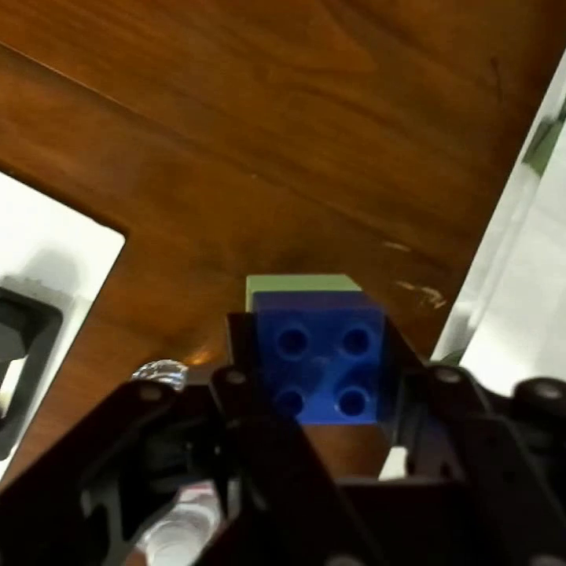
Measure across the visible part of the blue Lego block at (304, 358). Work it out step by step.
Real size ≈ 3.1 cm
Endpoints: (260, 358), (380, 358)
Size in pixels = 380 − 260 = 120 px
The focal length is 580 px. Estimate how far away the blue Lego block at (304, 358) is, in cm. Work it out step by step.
Distance from the camera = focal length × real size / size in pixels = 580 × 3.1 / 120 = 15.0 cm
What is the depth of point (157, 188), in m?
0.435
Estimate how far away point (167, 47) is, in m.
0.408
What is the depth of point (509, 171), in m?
0.463
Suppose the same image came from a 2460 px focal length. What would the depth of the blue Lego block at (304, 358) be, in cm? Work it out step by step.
Distance from the camera = focal length × real size / size in pixels = 2460 × 3.1 / 120 = 63.5 cm
